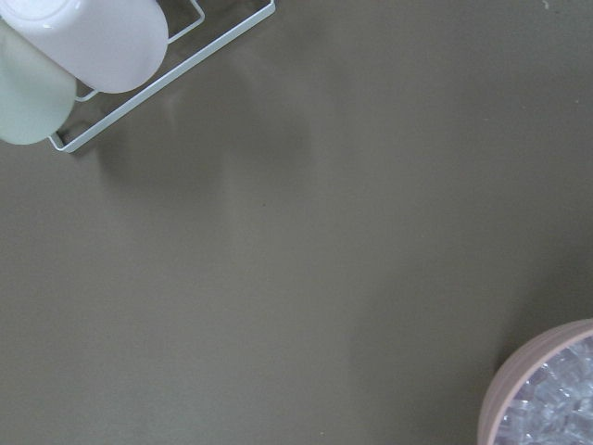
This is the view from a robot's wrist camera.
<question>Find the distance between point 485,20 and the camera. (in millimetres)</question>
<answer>360 millimetres.</answer>
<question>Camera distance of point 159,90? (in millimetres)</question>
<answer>383 millimetres.</answer>
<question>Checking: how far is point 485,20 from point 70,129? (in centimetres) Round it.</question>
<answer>37 centimetres.</answer>
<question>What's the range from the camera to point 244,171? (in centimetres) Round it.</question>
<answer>38 centimetres.</answer>
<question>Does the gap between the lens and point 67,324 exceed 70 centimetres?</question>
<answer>No.</answer>
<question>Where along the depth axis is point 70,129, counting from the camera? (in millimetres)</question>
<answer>388 millimetres.</answer>
